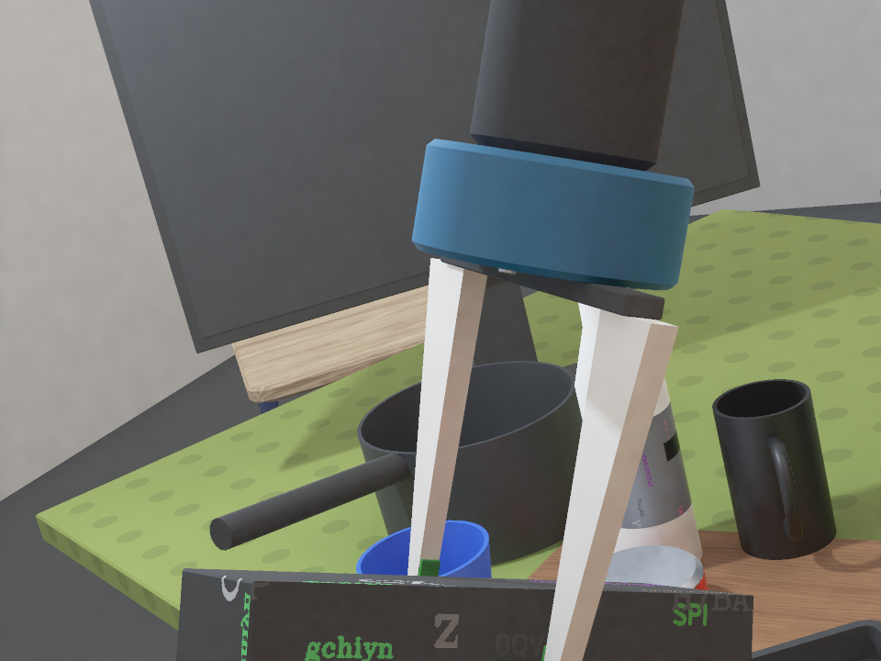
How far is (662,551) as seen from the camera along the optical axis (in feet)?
3.511

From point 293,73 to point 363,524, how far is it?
0.368 m

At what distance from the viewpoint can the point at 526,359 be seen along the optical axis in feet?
4.718

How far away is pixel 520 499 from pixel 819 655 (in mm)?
291

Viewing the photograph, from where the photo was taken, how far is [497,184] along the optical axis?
17.33 inches

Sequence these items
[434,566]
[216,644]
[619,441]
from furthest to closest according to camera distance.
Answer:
[434,566] → [216,644] → [619,441]

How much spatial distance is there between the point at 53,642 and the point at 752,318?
6.296 ft

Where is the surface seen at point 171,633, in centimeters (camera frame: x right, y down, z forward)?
(-49.0, 55.1, 298.4)

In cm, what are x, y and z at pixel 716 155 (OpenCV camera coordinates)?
(23.8, -15.1, 141.7)

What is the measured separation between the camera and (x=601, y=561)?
1.430 feet

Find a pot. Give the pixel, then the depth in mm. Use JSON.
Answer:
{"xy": [486, 476], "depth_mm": 1169}

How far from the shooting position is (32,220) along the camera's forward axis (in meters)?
3.991

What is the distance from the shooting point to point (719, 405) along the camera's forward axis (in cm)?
110.7

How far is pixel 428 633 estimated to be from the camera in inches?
17.94

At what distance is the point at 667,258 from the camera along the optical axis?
454mm

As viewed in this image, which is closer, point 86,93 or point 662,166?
point 662,166

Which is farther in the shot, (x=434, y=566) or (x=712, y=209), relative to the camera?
(x=712, y=209)

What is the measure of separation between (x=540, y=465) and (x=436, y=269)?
0.665 m
